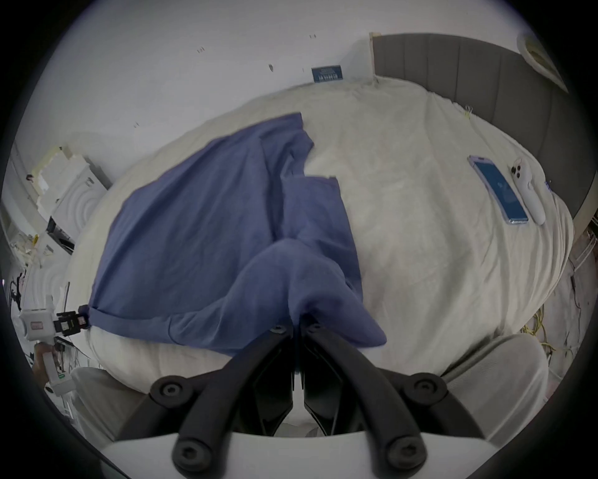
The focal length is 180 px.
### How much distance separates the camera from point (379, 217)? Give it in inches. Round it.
7 inches.

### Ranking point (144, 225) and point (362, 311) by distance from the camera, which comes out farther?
Point (144, 225).

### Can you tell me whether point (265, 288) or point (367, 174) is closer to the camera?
Point (265, 288).

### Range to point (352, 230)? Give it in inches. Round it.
7 inches.

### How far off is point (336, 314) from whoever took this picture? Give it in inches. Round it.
4 inches.

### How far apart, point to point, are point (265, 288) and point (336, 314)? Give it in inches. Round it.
2 inches.

